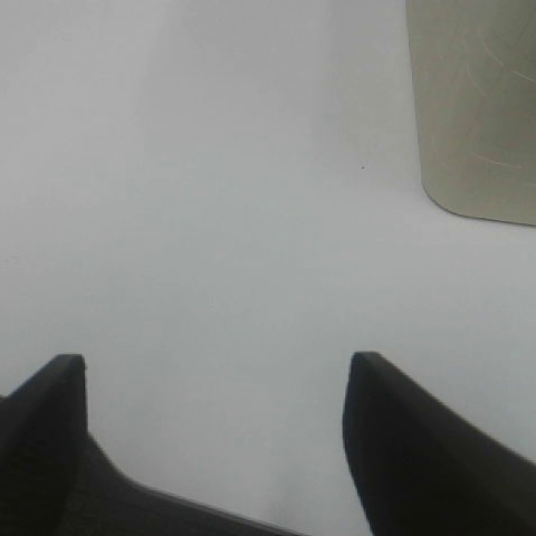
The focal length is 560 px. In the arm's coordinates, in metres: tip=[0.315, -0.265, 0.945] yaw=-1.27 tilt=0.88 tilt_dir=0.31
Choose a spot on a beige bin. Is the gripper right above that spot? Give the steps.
Beige bin: pixel (495, 111)
Going straight down, the gripper lands at: (210, 498)
Error right in the picture ≈ 0.176 m
Error up in the picture ≈ 0.211 m
Picture right, in the arm's axes = (cos(yaw), sin(yaw)) = (cos(-1.27), sin(-1.27)) = (0.296, -0.955)
Picture up, in the arm's axes = (-sin(yaw), cos(yaw)) = (0.955, 0.296)
Move = error right × picture right + error up × picture up = 0.176 × (0.296, -0.955) + 0.211 × (0.955, 0.296) = (0.254, -0.106) m
Target = tip + move = (0.315, -0.265) + (0.254, -0.106) = (0.569, -0.371) m
Distance to move = √(0.254² + (-0.106)²) = 0.275 m
Lined up (within 0.02 m)? 0.275 ≥ 0.02, so no
